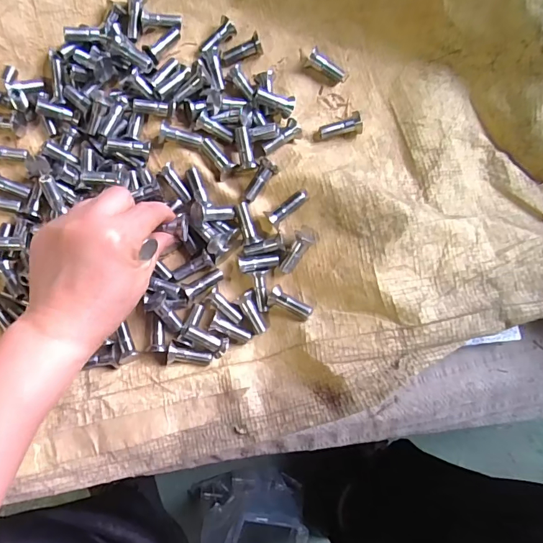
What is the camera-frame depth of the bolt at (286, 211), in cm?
34.4
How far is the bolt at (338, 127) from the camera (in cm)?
36.7
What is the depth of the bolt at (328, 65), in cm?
36.8
